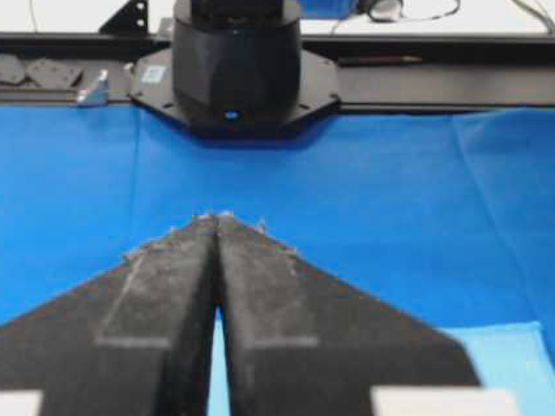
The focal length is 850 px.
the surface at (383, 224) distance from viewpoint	0.613 metres
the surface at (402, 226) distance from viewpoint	0.614 metres
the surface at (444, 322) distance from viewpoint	0.531 metres
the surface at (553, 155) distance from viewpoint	0.717 metres
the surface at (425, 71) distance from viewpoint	0.837 metres
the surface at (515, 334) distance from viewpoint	0.533 metres
